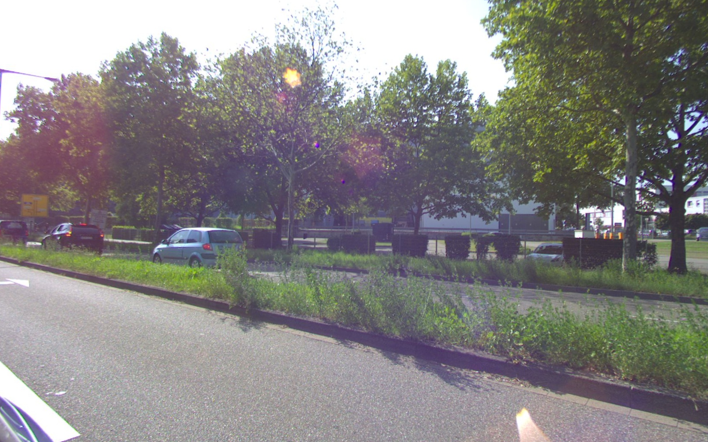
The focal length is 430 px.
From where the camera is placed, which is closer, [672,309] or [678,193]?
[672,309]

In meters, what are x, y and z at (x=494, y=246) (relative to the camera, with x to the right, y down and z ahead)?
(7.31, 1.29, 21.97)

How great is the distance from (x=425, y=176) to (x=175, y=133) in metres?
16.6

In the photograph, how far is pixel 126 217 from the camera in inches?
2701

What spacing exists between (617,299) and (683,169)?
41.8 ft

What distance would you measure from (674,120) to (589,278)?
17.1ft

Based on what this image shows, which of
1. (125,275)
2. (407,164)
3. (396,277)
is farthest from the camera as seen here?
(407,164)

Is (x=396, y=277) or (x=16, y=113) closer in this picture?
(x=396, y=277)

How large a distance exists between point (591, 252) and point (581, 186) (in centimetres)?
294

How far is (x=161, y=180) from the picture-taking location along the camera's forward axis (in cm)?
3165

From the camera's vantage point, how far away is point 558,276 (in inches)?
458

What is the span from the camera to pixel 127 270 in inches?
437

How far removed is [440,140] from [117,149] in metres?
19.8

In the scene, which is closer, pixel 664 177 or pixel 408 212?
pixel 664 177

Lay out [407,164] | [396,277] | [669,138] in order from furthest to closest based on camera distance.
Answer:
[407,164] → [669,138] → [396,277]

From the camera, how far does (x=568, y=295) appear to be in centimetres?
1054

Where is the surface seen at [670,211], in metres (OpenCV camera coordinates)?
(14.26, -0.41, 18.84)

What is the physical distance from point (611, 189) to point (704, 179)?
206 feet

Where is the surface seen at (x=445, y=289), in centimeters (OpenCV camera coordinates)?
(241, 175, 1121)

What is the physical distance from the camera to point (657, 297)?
31.7 ft

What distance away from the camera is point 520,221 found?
2997 inches

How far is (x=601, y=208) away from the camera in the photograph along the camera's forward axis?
7377 cm

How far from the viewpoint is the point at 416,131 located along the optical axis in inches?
1026
